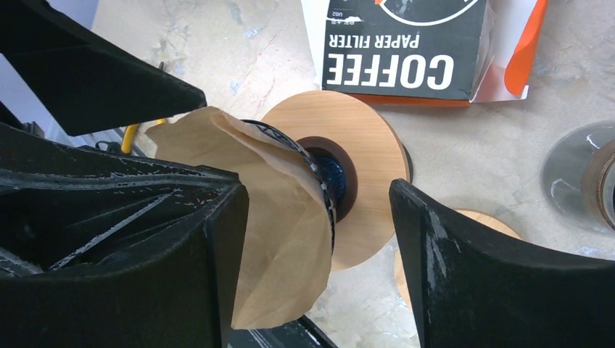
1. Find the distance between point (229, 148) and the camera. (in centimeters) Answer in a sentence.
Seen from the camera, point (229, 148) lies at a depth of 15.8cm.
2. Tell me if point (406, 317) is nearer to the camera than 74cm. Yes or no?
Yes.
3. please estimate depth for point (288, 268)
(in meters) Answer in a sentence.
From the viewpoint of this photo, point (288, 268) is 0.162m away.
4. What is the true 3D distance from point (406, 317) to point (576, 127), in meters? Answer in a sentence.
The Euclidean distance from point (406, 317) to point (576, 127) measures 0.247m.
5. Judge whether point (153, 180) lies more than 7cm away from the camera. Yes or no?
Yes.
